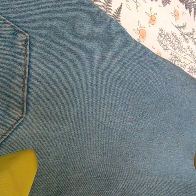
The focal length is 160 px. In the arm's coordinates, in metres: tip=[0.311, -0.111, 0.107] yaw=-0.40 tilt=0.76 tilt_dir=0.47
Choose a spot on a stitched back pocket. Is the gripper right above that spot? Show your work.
Stitched back pocket: at (4, 81)
Spot straight below the gripper: (75, 140)
Gap right in the picture ≈ -0.061 m
Gap up in the picture ≈ 0.051 m
Picture right, in the arm's axes = (cos(yaw), sin(yaw)) = (cos(-0.40), sin(-0.40)) = (0.921, -0.389)
Picture up, in the arm's axes = (-sin(yaw), cos(yaw)) = (0.389, 0.921)
Move = gap right · picture right + gap up · picture up = -0.061 · (0.921, -0.389) + 0.051 · (0.389, 0.921) = (-0.036, 0.071) m
New position = tip + move = (0.311, -0.111) + (-0.036, 0.071) = (0.275, -0.040) m
Distance to move = √((-0.036)² + 0.071²) = 0.080 m
Lined up (within 0.02 m)? 0.080 ≥ 0.02, so no
